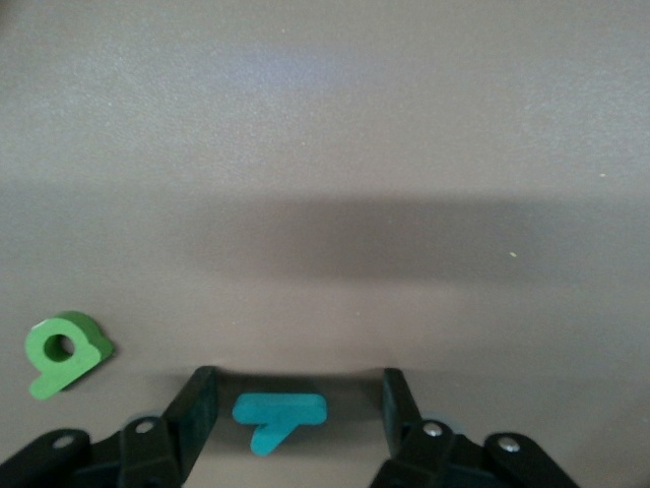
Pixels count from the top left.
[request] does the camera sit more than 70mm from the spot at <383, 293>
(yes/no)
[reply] Yes.
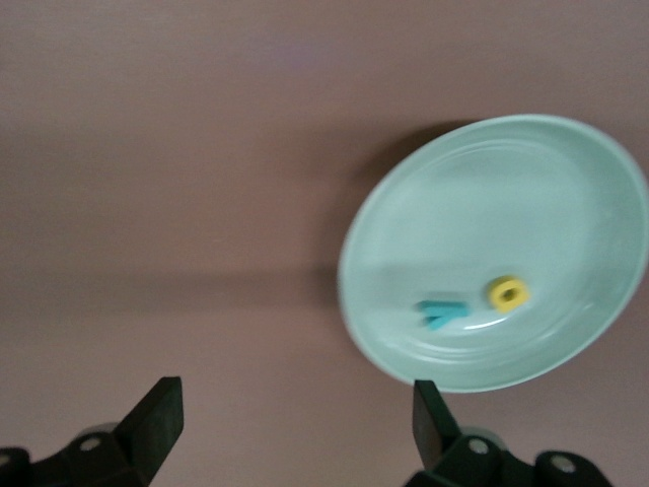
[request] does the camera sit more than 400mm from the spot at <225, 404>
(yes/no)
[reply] No.
